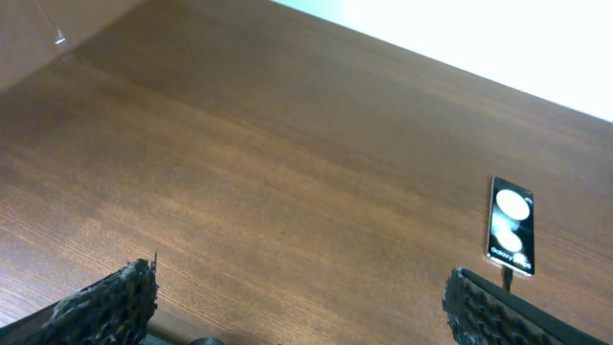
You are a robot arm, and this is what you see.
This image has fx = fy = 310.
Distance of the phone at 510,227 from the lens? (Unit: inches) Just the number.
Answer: 19.6
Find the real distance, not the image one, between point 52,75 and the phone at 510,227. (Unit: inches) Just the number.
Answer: 31.5
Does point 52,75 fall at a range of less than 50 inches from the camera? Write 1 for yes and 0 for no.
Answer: 1
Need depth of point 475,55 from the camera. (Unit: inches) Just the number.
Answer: 28.6
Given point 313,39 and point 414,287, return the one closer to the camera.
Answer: point 414,287
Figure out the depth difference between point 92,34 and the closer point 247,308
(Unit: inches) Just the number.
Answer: 8.8
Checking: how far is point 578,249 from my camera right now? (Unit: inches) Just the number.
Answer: 19.7
